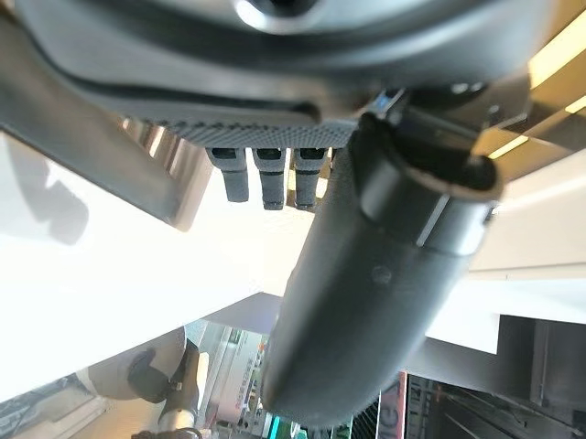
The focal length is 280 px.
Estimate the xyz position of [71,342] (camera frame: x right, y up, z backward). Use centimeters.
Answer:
(-13.6, -6.4, -16.2)

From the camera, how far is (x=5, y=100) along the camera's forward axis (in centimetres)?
10.5

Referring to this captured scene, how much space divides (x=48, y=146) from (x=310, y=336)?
0.15 m

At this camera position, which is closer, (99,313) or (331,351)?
(331,351)

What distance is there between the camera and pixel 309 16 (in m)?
0.04

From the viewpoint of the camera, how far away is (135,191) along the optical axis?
20.3 cm

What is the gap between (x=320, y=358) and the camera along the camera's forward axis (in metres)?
0.07

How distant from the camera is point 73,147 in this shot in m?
0.14

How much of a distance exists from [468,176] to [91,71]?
7.0 cm

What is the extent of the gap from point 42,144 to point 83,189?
2.4cm

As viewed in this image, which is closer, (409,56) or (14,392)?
(409,56)

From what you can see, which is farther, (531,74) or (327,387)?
(327,387)

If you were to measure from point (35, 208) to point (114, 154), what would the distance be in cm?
7.1

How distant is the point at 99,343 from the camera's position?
190mm

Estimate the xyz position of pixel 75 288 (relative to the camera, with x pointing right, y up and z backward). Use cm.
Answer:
(-12.5, -3.0, -15.2)

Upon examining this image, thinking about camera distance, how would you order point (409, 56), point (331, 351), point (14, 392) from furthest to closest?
point (14, 392) > point (331, 351) > point (409, 56)

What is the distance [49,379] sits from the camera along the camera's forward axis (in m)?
0.16

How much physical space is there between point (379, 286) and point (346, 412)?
0.05 metres

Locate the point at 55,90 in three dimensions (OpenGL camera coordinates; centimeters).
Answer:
(-11.2, 6.4, -12.3)

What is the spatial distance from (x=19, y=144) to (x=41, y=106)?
27 millimetres

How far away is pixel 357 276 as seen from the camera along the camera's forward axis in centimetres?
6.1

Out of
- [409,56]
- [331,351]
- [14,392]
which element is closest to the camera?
[409,56]

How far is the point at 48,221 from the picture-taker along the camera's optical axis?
123 millimetres
